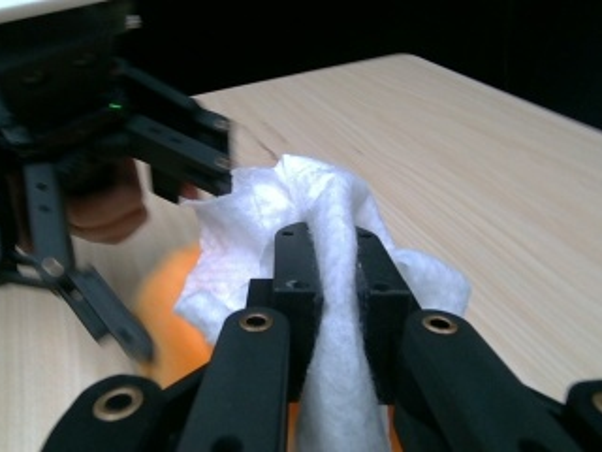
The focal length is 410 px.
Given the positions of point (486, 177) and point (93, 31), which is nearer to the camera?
point (93, 31)

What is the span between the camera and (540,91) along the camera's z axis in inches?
57.88

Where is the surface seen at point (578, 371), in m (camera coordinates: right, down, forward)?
(0.155, 0.082, 0.235)

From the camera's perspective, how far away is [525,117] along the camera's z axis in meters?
0.489

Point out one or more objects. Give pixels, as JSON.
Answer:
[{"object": "white wipe", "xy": [298, 215]}]

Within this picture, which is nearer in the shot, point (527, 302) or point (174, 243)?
point (527, 302)

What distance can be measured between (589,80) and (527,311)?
148.6 cm

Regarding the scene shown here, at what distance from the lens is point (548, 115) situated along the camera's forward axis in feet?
1.616

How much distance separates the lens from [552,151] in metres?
0.428

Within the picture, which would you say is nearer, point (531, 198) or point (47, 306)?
point (47, 306)

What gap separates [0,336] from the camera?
0.244 meters

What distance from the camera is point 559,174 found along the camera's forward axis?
39.4 cm

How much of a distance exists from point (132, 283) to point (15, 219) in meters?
0.126

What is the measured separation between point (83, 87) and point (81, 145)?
0.024 m

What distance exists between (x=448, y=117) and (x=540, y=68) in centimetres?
121.9

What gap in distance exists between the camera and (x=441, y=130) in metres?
0.461

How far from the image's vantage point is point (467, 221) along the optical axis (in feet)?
1.110

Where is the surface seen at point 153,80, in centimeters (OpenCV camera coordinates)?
(-6.7, -6.6, 18.3)
